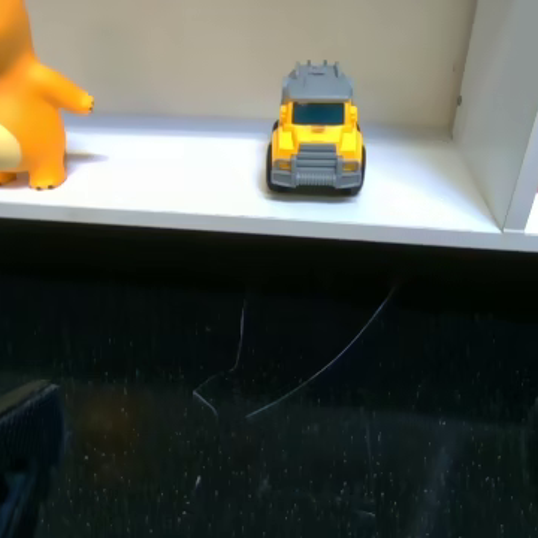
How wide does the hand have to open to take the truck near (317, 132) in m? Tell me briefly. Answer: 0.053 m, roughly.
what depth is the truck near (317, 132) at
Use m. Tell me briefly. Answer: Somewhere near 0.291 m.
